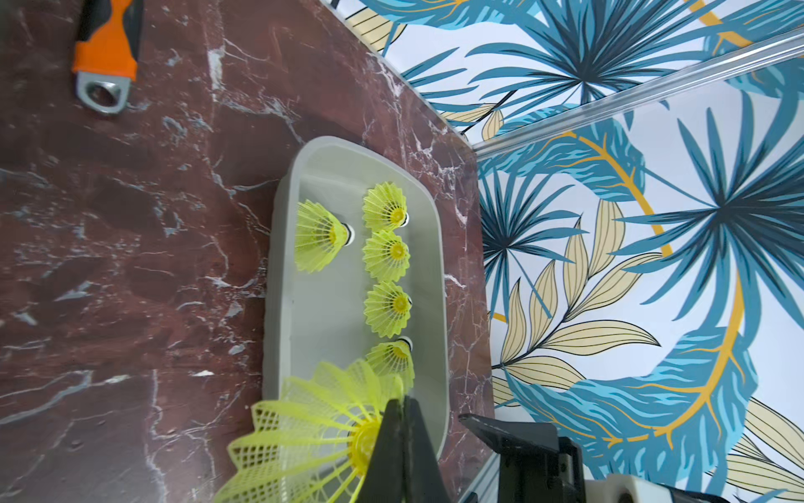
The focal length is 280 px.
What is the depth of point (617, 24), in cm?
47.1
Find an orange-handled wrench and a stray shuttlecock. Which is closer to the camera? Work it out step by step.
Orange-handled wrench: pixel (110, 28), depth ≈ 18.7 cm
Stray shuttlecock: pixel (383, 203), depth ≈ 39.3 cm
Comparison: 18.7 < 39.3
Answer: orange-handled wrench
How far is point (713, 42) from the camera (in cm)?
52.5
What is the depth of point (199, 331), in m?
0.22
